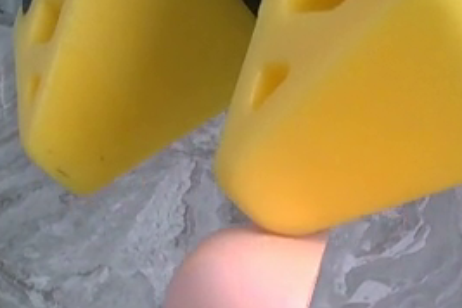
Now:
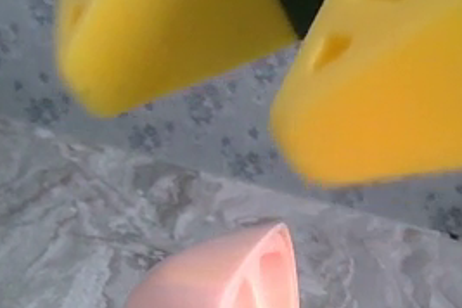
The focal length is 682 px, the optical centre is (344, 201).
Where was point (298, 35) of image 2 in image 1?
moved
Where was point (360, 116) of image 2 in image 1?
moved
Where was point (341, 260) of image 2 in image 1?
hidden
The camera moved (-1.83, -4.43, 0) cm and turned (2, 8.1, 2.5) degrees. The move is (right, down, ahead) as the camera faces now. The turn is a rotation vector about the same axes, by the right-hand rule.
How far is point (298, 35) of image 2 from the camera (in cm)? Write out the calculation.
Same point in image 1: it moved, so can't triangulate
Estimated depth ≈ 18.1 cm
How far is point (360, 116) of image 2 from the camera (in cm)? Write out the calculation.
Same point in image 1: it moved, so can't triangulate
Estimated depth ≈ 9.3 cm
